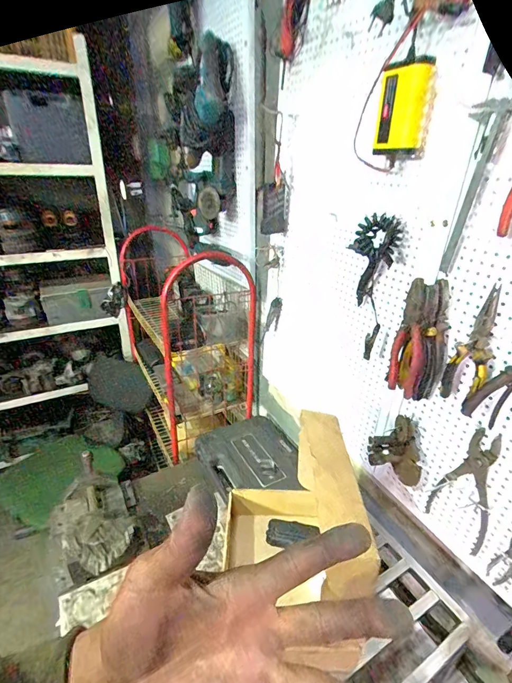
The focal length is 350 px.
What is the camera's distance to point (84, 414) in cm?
180.0

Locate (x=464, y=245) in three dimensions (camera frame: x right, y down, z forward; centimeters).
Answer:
(32.1, -14.8, 53.7)

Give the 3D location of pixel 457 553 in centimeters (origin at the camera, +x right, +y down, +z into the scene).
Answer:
(37.9, 39.9, 65.9)

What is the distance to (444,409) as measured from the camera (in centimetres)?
62.2

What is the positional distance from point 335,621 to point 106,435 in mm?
1837

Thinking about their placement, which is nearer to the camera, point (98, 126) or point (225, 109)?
point (225, 109)

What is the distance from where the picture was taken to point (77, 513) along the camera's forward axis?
0.993 metres

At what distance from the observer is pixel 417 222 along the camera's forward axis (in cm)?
60.3

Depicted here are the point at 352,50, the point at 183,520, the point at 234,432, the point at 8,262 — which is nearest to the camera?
the point at 183,520

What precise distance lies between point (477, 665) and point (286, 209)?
1.086 metres

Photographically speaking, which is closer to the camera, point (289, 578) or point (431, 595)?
point (289, 578)

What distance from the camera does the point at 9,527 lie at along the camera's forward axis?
59.95 inches

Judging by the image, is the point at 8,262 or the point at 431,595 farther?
the point at 8,262

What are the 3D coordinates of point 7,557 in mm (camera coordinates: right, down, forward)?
(-1054, 915, 1480)

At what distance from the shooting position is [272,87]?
2.968 ft

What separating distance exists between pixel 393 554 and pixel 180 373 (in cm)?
82.8

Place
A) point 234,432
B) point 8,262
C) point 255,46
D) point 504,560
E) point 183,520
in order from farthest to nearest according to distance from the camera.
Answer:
point 8,262
point 234,432
point 255,46
point 504,560
point 183,520

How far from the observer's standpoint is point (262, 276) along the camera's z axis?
3.641 feet

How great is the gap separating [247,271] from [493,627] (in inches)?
41.05

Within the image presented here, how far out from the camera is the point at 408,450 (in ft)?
2.212

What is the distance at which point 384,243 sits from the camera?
0.601m

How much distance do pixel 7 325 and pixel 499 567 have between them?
74.54 inches

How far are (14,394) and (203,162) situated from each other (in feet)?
4.611
